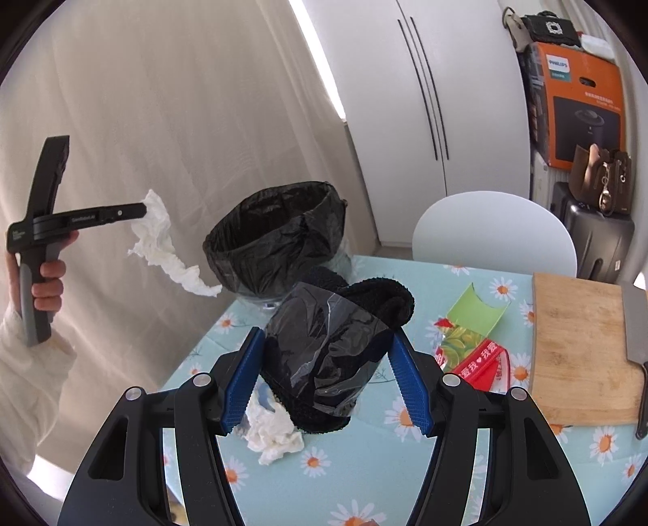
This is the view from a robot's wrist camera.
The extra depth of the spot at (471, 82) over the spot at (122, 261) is 27.0 cm.
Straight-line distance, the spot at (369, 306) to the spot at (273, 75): 106.9 cm.
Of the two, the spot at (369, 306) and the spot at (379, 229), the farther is the spot at (379, 229).
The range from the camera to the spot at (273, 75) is 77.5 cm.
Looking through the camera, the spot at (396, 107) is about 104.1 cm away.
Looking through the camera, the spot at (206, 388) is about 6.8 cm away.
